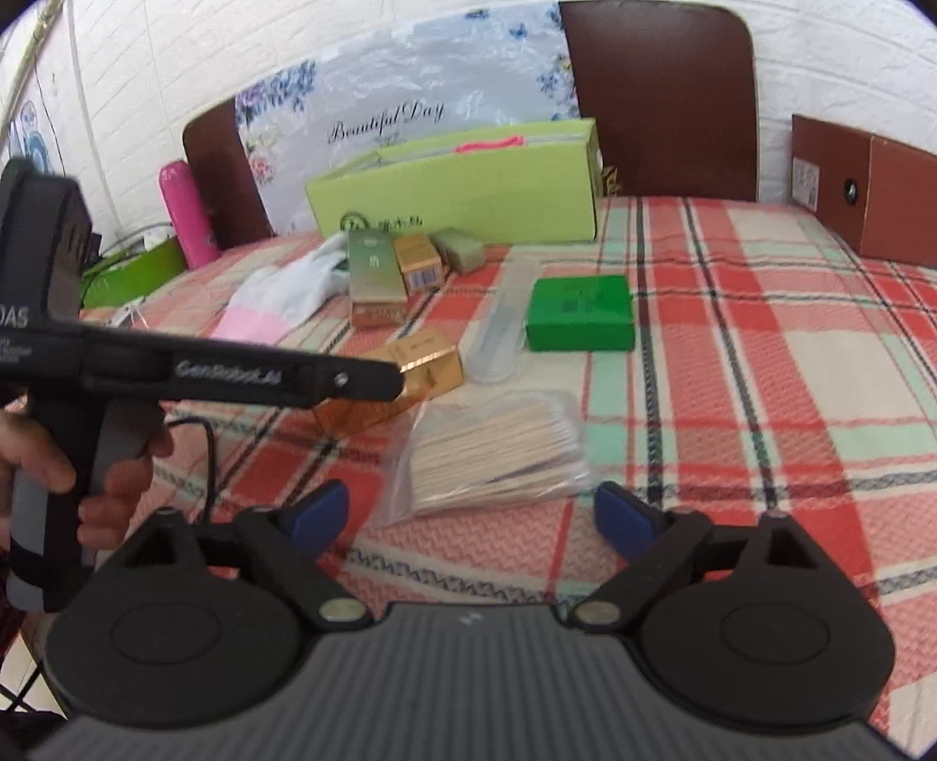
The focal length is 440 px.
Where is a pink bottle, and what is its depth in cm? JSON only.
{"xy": [177, 183], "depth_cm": 54.5}
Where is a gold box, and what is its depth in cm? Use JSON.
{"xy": [427, 360], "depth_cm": 21.9}
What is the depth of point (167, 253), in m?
0.600
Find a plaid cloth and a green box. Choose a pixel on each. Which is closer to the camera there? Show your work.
Plaid cloth: at (779, 379), depth ≈ 18.9 cm
Green box: at (574, 312), depth ≈ 23.7 cm
Compare the depths: 18.9 < 23.7
Closer: plaid cloth
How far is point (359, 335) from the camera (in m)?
0.298
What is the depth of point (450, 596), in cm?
13.8
